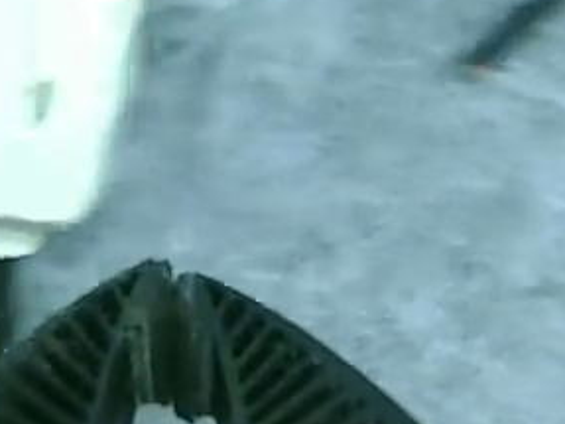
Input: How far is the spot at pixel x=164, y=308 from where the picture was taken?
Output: 11.8 centimetres
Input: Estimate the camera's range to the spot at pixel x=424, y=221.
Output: 14.1 centimetres
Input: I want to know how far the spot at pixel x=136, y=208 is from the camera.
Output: 14.0 centimetres
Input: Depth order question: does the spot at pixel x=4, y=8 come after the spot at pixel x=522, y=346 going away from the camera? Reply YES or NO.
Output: NO
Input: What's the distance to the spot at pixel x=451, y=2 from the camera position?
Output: 13.2 centimetres
